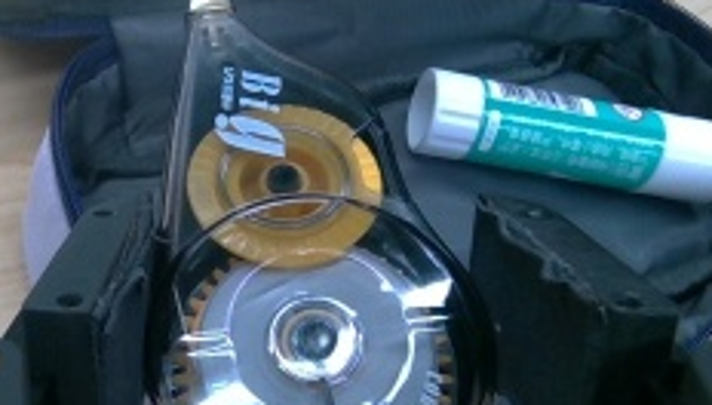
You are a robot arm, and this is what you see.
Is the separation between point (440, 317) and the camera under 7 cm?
no
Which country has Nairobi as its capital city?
Kenya
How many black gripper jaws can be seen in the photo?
There are two black gripper jaws.
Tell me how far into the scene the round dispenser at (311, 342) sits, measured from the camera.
8.9 cm
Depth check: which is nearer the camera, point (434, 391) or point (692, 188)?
point (434, 391)
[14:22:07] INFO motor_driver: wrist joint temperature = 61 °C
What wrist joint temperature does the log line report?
61 °C
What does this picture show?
It shows a see-through correction tape dispenser between two black gripper jaws, above an open pouch holding a white and green tube.
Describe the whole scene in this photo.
A clear correction tape dispenser with a yellow wheel inside sits between two dark gripper jaws. Behind it is an open, grey-lined zippered pouch, with a white tube with a green label lying in it. A little of a light wooden surface shows at the left.
